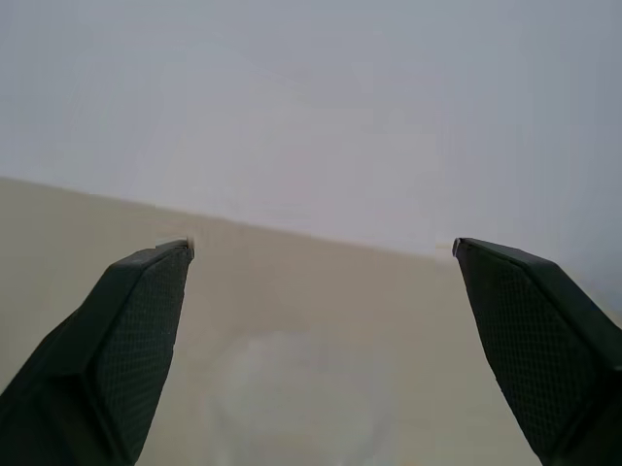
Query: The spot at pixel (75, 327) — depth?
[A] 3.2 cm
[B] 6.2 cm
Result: [B]
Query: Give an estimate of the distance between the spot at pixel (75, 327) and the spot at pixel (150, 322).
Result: 1.4 cm
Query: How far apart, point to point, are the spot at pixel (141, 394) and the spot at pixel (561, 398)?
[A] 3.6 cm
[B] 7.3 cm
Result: [B]
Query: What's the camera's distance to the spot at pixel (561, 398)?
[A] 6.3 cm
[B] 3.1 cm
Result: [A]
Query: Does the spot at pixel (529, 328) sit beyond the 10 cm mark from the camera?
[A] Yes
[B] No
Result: [B]
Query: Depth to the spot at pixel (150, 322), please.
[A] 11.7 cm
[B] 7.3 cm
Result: [B]
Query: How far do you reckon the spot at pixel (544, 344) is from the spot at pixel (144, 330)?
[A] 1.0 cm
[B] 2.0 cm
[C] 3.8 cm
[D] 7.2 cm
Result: [D]
